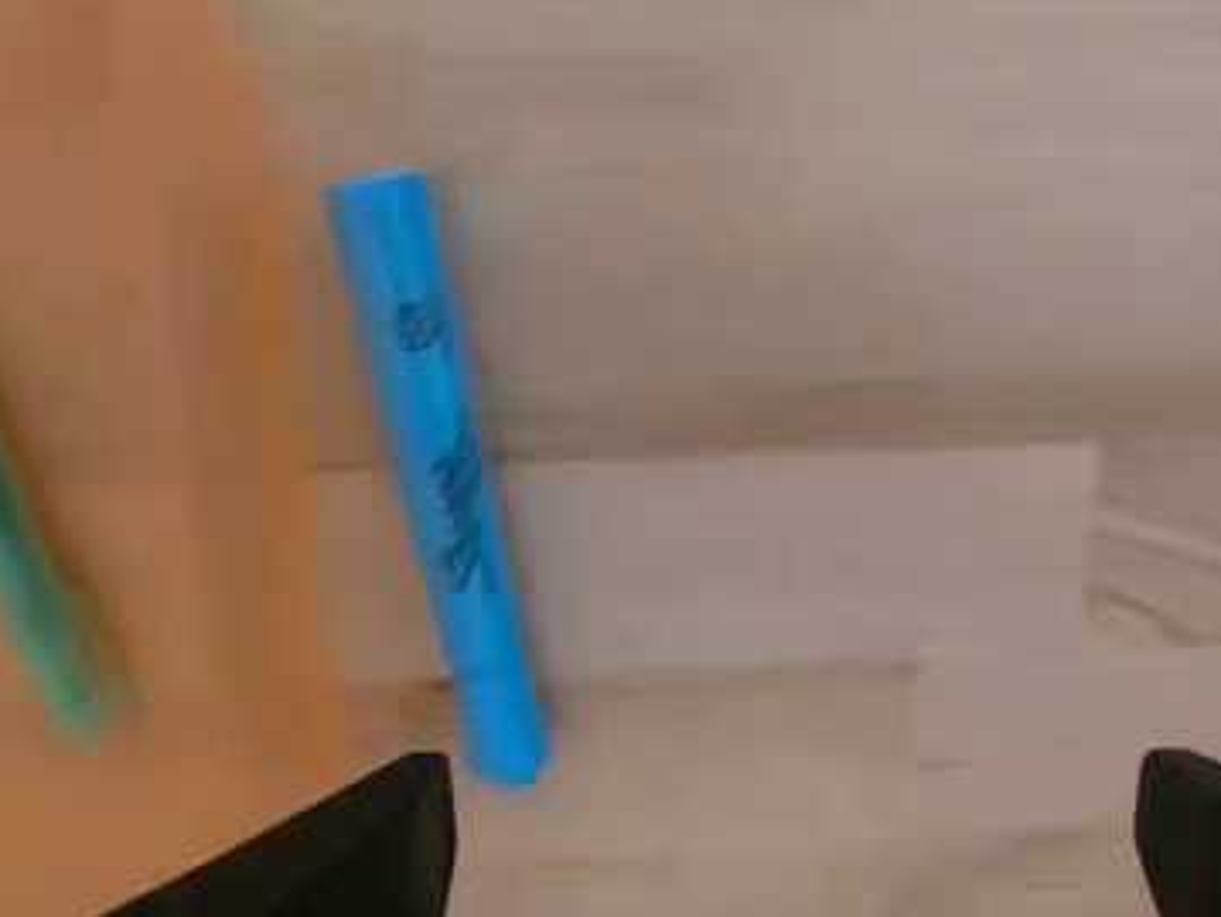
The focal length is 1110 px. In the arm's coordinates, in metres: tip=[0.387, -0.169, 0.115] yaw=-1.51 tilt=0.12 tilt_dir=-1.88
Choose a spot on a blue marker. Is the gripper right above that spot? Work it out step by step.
Blue marker: at (383, 202)
Going straight down, the gripper lands at: (690, 478)
Gap right in the picture ~ -0.053 m
Gap up in the picture ~ 0.054 m
Picture right, in the arm's axes = (cos(yaw), sin(yaw)) = (cos(-1.51), sin(-1.51)) = (0.061, -0.998)
Picture up, in the arm's axes = (-sin(yaw), cos(yaw)) = (0.998, 0.061)
Move = gap right * picture right + gap up * picture up = -0.053 * (0.061, -0.998) + 0.054 * (0.998, 0.061) = (0.051, 0.056) m
New position = tip + move = (0.387, -0.169) + (0.051, 0.056) = (0.438, -0.113) m
Distance to move = sqrt(0.051**2 + 0.056**2) = 0.076 m
Lined up (within 0.02 m)? 0.076 >= 0.02, so no
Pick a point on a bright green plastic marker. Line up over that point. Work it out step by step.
Bright green plastic marker: at (35, 601)
Going straight down, the gripper lands at: (690, 478)
Gap right in the picture ~ -0.135 m
Gap up in the picture ~ -0.022 m
Picture right, in the arm's axes = (cos(yaw), sin(yaw)) = (cos(-1.51), sin(-1.51)) = (0.061, -0.998)
Picture up, in the arm's axes = (-sin(yaw), cos(yaw)) = (0.998, 0.061)
Move = gap right * picture right + gap up * picture up = -0.135 * (0.061, -0.998) + (-0.022) * (0.998, 0.061) = (-0.030, 0.133) m
New position = tip + move = (0.387, -0.169) + (-0.030, 0.133) = (0.357, -0.036) m
Distance to move = sqrt((-0.030)**2 + 0.133**2) = 0.136 m
Lined up already (within 0.02 m)? 0.136 >= 0.02, so no
